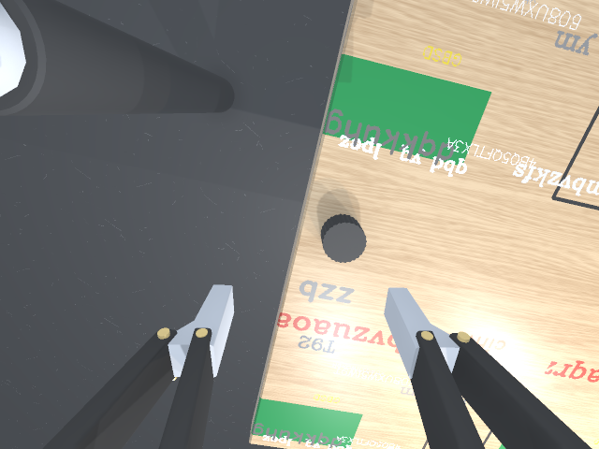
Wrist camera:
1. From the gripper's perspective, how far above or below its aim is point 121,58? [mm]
126 up
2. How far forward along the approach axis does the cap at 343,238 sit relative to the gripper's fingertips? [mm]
88
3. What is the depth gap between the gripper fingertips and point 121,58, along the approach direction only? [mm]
200
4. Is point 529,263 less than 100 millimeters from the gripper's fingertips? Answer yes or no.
No
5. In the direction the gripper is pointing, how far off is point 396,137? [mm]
114
